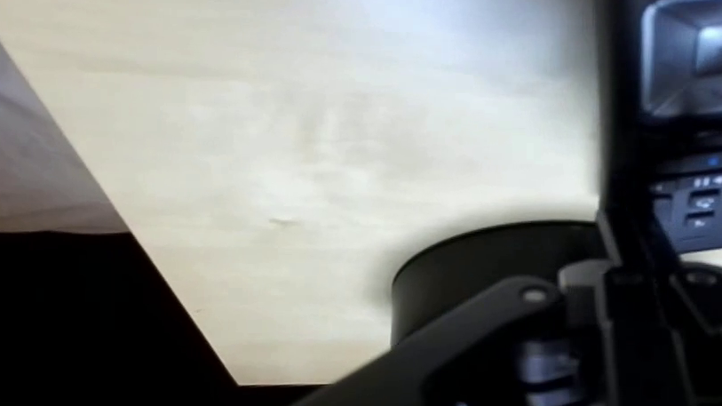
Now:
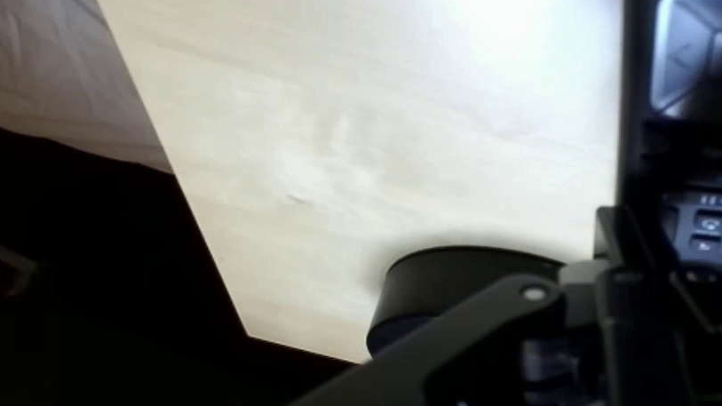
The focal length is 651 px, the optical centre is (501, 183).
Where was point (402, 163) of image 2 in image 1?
[404, 150]
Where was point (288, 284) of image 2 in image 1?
[279, 319]
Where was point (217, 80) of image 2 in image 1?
[166, 99]
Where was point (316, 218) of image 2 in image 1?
[306, 237]
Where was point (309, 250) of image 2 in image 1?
[301, 275]
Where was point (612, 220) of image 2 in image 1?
on the gripper
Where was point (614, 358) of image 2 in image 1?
on the gripper
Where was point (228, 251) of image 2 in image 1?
[205, 299]
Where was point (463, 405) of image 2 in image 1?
on the gripper
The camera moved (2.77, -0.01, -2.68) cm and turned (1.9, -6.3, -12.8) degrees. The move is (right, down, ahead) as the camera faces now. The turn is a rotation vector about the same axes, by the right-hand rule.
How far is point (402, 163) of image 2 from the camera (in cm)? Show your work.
Match in image 1: (404, 150)
Lens distortion: small
With the camera's turn undone = (404, 150) rotated by (-1.9, 6.3, 12.8) degrees = (483, 159)
Disparity in x = 483 - 402 = 81 px
Pixels from centre = 483 - 501 = -18 px
Depth = (focal length × move right - pixels from centre × move ahead) / disparity = (651 × 2.77 - (-18) × (-2.68)) / 81 = (1803.27 - 48.24) / 81 = 1755.03 / 81 = 21.7 cm
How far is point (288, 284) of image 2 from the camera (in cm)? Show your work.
Match in image 1: (279, 319)
Lens distortion: small
With the camera's turn undone = (279, 319) rotated by (-1.9, 6.3, 12.8) degrees = (329, 293)
Disparity in x = 329 - 288 = 41 px
Pixels from centre = 329 - 501 = -172 px
Depth = (focal length × move right - pixels from centre × move ahead) / disparity = (651 × 2.77 - (-172) × (-2.68)) / 41 = (1803.27 - 460.96) / 41 = 1342.31 / 41 = 32.7 cm
